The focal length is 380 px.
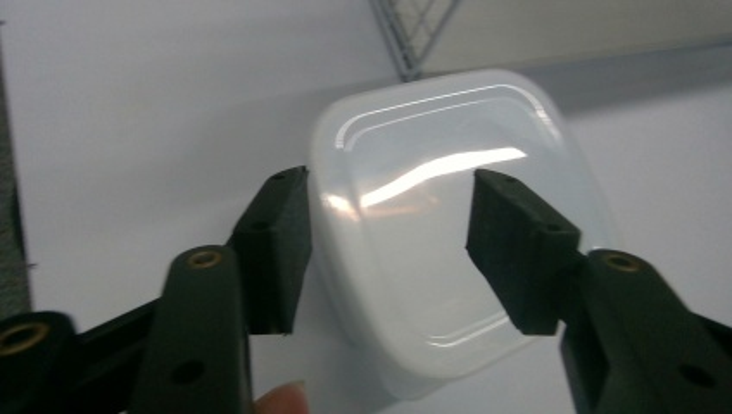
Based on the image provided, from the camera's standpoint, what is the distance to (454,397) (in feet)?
0.598

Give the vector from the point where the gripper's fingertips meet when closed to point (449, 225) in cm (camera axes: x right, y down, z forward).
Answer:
(4.1, 1.4, 10.0)

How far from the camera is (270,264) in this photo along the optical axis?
7.7cm

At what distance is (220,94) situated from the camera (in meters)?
0.195

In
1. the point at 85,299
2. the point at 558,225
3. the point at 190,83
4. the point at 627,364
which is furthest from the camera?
the point at 190,83

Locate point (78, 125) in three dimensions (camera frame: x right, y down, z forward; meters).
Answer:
(-0.134, -0.038, 0.173)

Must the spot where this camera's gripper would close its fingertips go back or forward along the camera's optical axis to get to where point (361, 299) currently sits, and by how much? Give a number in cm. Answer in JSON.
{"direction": "forward", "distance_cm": 7.5}

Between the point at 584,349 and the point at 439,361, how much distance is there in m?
0.125

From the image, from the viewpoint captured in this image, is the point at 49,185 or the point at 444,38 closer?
the point at 49,185

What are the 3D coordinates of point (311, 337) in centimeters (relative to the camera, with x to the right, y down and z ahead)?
(-2.5, 6.0, 17.3)

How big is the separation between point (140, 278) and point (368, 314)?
10.3 cm

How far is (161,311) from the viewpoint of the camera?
0.061 meters

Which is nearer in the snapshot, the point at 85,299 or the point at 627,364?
the point at 627,364

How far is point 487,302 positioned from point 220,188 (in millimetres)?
150

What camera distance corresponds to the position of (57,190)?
0.163 meters

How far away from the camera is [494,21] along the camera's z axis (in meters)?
0.246

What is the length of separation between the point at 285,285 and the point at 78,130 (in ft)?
0.516

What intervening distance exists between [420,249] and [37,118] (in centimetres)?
19.2

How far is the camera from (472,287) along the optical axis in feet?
0.659

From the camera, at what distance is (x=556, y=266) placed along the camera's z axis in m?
0.079

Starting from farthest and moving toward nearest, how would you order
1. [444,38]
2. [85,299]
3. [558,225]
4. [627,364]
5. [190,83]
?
1. [444,38]
2. [190,83]
3. [85,299]
4. [558,225]
5. [627,364]

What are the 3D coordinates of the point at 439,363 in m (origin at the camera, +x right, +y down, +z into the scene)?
(0.036, 0.077, 0.184)

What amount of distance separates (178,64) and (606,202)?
270 millimetres

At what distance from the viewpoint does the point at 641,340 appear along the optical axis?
56mm

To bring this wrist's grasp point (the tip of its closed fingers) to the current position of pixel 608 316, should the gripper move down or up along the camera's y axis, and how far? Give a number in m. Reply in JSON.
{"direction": "down", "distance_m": 0.023}

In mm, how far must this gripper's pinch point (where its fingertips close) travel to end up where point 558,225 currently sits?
47

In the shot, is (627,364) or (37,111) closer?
(627,364)
